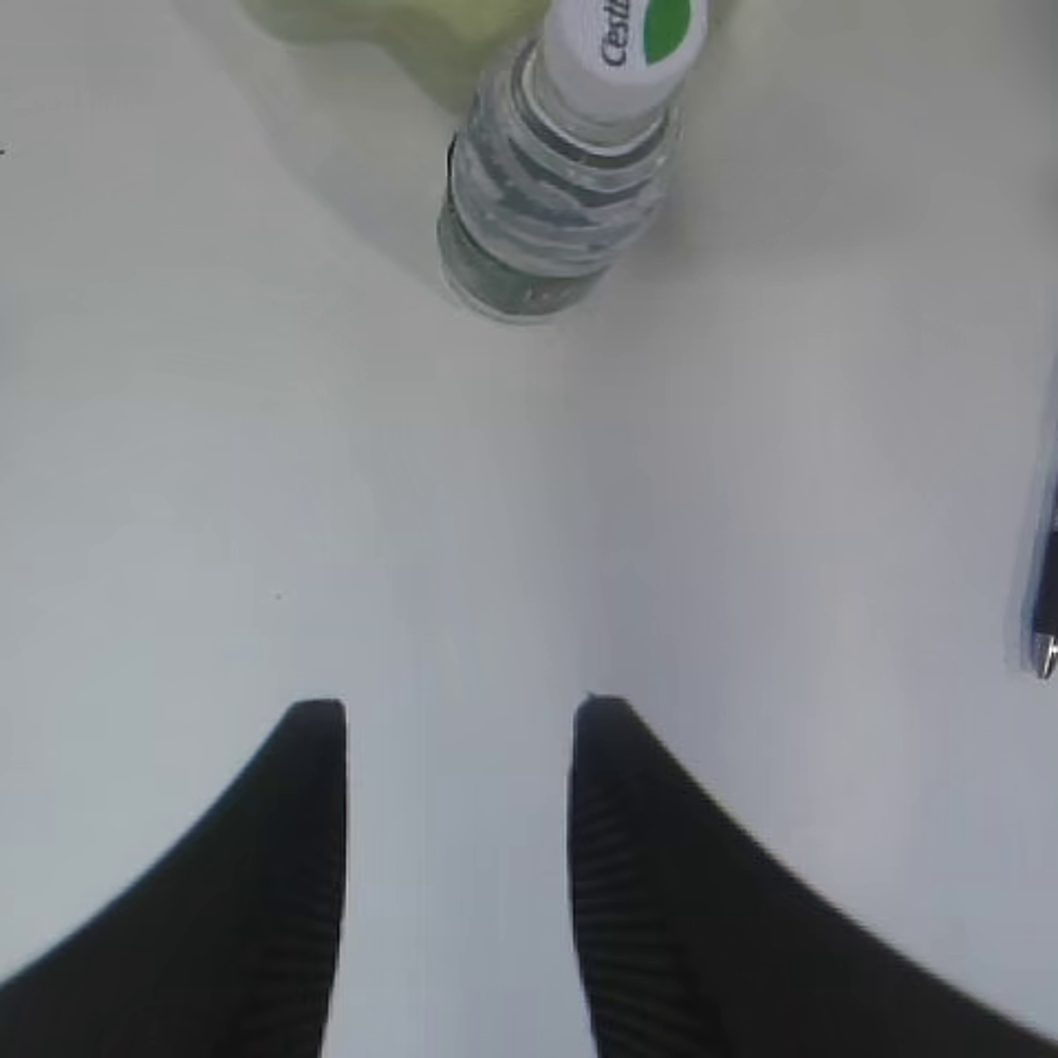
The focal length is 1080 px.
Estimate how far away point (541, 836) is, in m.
0.389
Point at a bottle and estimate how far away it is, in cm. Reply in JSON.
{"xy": [565, 142], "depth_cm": 25.2}
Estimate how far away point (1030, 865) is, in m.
0.396
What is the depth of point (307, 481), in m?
0.390
